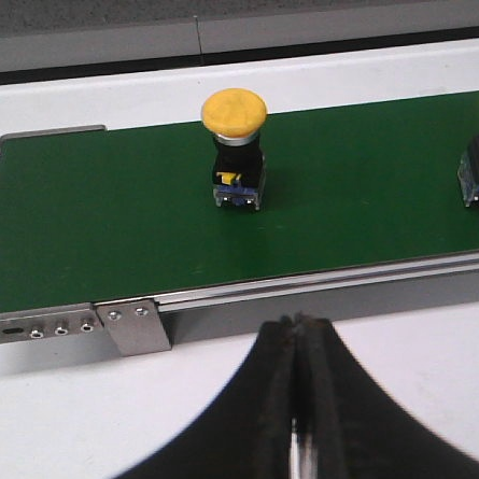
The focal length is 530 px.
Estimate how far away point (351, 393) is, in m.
0.08
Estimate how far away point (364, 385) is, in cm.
8.7
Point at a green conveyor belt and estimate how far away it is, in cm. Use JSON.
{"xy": [101, 215], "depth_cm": 35.2}
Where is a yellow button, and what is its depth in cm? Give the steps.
Position in the image: (235, 112)
Endpoints: (201, 113), (266, 113)
Span in pixels = 266 - 201 = 65 px
Real span ≈ 3.7 cm
Depth = focal length * real span / span in pixels = 530 * 3.7 / 65 = 30.2 cm
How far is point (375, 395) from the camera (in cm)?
8.3
